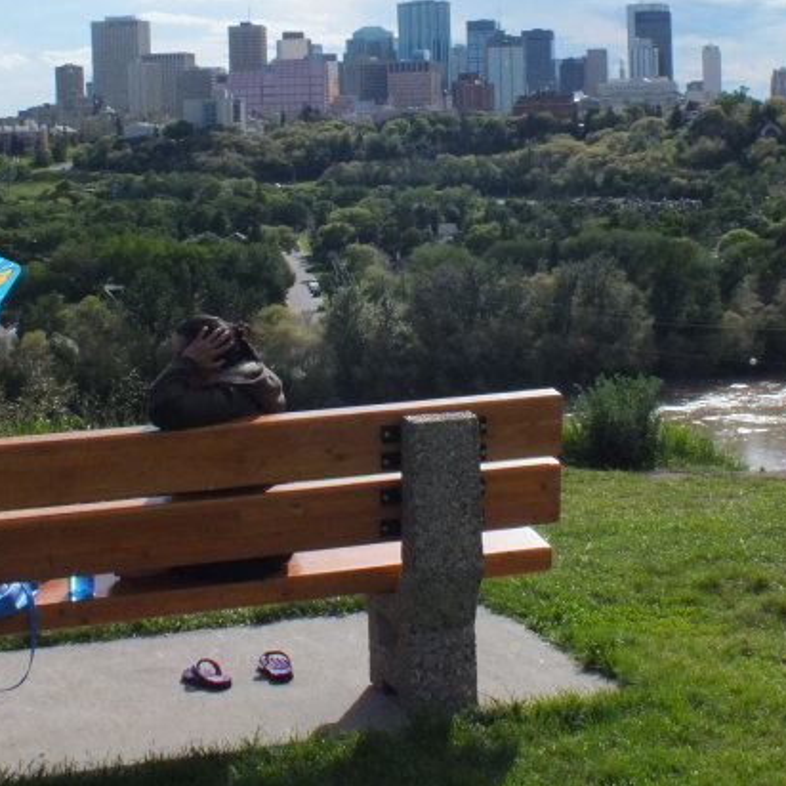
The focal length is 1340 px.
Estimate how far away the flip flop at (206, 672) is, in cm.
377.1
